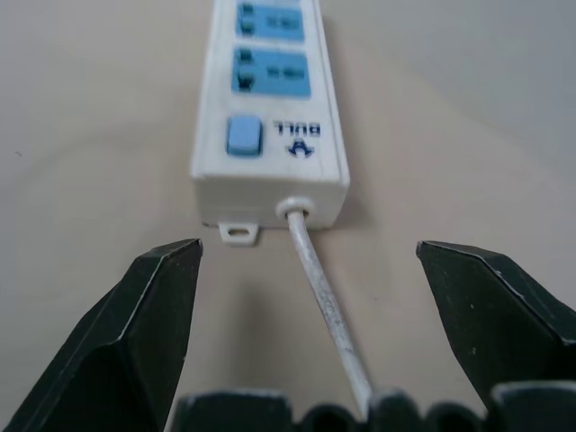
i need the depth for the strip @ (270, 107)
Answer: About 14.5 cm.
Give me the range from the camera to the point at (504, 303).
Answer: About 6.7 cm.
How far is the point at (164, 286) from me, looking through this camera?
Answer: About 7.2 cm.
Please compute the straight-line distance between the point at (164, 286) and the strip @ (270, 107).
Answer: About 9.5 cm.
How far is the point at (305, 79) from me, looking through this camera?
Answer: About 16.0 cm.
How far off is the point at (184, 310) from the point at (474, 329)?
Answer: About 6.6 cm.
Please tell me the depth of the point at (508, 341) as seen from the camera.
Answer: About 6.6 cm.
